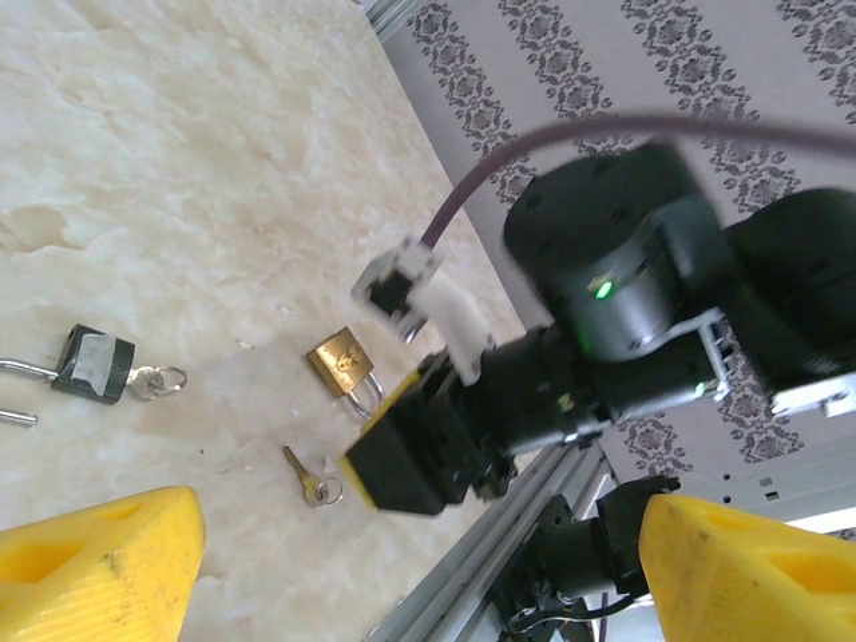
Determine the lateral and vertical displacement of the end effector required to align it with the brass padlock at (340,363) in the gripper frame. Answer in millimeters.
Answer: 60 millimeters left, 120 millimeters down.
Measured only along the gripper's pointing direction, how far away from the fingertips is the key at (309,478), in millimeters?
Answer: Around 185 millimeters.
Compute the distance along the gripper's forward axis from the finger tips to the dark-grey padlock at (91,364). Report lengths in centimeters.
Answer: Around 14.2 centimeters.
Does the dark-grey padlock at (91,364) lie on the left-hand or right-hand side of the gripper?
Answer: Left.
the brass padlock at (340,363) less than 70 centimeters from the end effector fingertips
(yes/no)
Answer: Yes.
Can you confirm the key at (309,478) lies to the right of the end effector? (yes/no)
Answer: No.
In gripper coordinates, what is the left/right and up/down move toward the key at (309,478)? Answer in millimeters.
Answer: 71 millimeters left, 159 millimeters down.
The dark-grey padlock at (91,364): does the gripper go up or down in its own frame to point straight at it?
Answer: Down.
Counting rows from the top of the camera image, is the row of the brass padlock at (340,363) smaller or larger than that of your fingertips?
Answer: Smaller.
